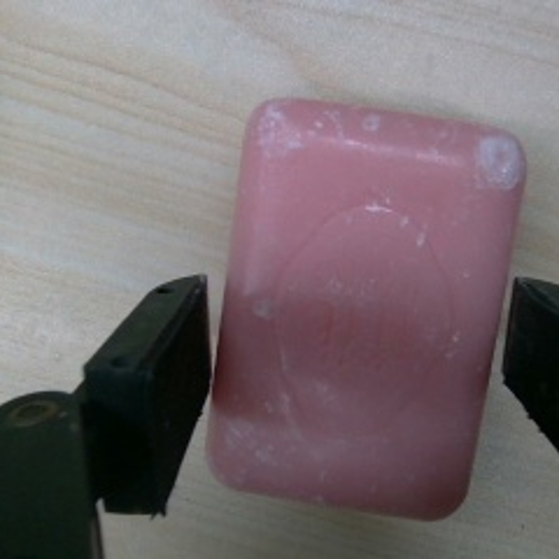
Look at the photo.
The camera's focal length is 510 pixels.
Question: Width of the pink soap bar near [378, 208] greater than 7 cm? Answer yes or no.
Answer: No

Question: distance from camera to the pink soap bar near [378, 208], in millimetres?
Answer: About 77 mm

